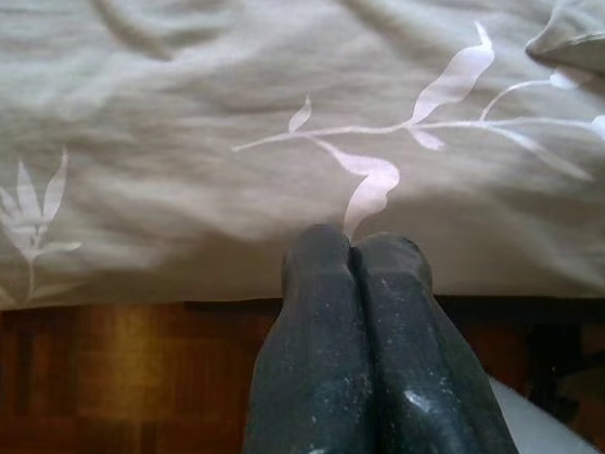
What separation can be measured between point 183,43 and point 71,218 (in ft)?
0.385

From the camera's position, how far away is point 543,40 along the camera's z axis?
0.724 feet

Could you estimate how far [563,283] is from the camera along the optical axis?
10.06 inches

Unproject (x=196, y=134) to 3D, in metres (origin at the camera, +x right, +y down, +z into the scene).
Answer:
(-0.058, -0.050, 0.239)

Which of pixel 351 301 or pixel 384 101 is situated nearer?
pixel 351 301

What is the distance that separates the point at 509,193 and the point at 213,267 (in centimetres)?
16.8

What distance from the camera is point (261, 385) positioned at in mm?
62

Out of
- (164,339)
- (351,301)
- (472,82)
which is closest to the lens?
(351,301)

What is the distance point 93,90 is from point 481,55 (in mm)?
213

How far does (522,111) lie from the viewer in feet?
0.733

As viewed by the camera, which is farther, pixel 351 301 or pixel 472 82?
pixel 472 82

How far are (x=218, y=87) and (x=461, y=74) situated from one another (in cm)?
13.1

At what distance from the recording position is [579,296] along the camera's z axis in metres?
0.272

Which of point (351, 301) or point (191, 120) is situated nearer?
point (351, 301)

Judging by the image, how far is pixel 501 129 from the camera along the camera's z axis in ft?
0.735

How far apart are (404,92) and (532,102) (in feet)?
0.219

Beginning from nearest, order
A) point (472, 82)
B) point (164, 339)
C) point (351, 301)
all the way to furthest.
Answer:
point (351, 301), point (472, 82), point (164, 339)

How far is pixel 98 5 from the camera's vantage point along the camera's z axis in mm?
250

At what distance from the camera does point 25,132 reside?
24.8cm

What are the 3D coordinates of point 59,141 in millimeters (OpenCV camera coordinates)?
(-136, -48, 246)

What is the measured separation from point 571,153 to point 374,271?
199mm

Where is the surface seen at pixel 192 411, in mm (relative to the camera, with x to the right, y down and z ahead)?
(-173, 288, 684)

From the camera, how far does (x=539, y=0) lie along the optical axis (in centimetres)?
22.8
